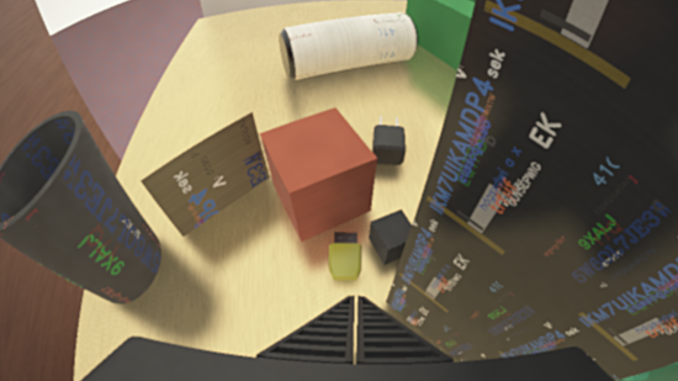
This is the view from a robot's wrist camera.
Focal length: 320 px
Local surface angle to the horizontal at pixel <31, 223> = 87 deg
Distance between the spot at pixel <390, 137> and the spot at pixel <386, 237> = 0.08 metres
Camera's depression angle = 52 deg
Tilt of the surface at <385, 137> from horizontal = 0 deg
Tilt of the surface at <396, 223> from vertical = 90 deg
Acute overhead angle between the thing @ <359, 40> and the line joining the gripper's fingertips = 24 deg
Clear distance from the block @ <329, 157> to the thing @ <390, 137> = 0.02 metres
